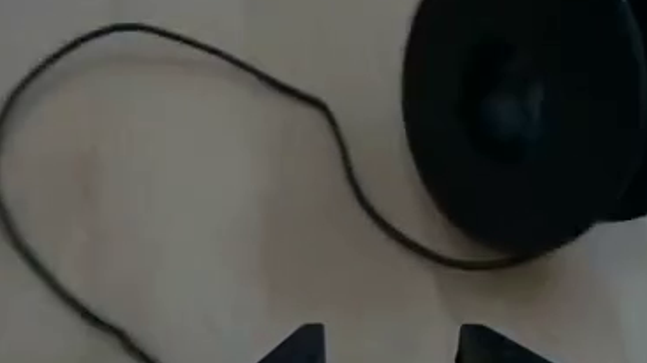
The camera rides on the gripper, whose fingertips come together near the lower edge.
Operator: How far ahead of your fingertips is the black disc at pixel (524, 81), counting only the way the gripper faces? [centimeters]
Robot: around 3.1 cm
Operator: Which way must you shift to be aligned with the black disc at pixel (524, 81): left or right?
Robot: right
